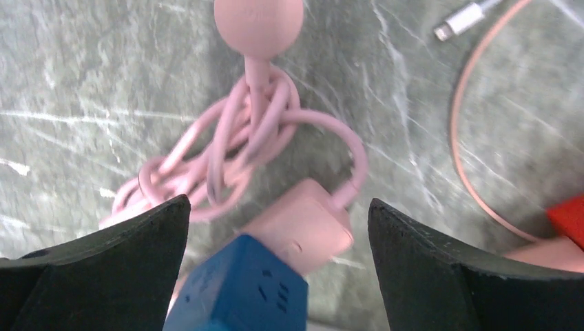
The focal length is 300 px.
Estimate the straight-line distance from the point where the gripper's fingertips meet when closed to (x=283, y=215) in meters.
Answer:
0.025

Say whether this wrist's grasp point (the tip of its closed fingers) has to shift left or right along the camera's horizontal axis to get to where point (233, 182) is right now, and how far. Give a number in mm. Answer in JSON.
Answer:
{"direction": "left", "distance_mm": 28}

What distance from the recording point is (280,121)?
168 millimetres

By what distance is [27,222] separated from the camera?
258mm

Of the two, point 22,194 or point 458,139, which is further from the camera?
point 22,194

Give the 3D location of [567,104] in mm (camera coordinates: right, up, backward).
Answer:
(144, 33, -153)

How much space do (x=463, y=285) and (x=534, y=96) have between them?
0.462 feet

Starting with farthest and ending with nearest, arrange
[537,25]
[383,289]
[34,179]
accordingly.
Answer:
[34,179] > [537,25] > [383,289]

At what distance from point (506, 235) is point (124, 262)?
0.686ft

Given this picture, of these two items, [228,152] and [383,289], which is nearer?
[383,289]

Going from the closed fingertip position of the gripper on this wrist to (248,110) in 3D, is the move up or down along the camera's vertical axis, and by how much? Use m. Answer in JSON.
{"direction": "up", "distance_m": 0.048}

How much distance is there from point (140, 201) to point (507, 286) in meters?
0.214

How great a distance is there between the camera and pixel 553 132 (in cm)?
15.9

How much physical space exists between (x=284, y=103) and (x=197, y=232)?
0.432 feet

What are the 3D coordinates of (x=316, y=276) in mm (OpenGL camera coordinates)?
(19, -82, -224)

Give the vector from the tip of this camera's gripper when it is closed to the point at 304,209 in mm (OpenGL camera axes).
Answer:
(13, -7, -20)

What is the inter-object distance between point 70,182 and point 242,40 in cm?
19.9

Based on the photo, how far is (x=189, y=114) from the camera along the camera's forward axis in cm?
19.3

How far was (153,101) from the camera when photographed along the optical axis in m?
0.195

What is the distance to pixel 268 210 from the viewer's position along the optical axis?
191 millimetres

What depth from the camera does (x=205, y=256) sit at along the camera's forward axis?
0.775ft

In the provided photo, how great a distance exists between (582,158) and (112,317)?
0.229 meters

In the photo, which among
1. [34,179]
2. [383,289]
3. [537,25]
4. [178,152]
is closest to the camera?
[383,289]

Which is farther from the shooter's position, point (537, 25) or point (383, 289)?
point (537, 25)

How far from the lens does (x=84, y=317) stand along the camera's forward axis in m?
0.073

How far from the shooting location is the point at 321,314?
0.778ft

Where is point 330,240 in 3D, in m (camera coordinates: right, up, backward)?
(0.024, -0.044, -0.178)
